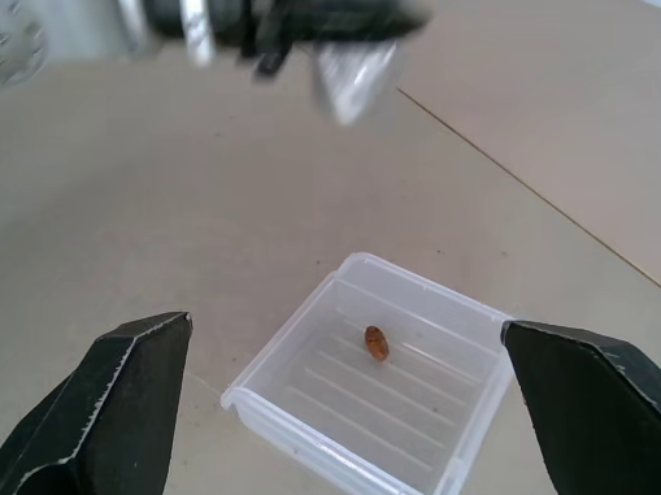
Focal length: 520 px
Width-wise, the box at (372, 387) comes in at 10.8 cm.
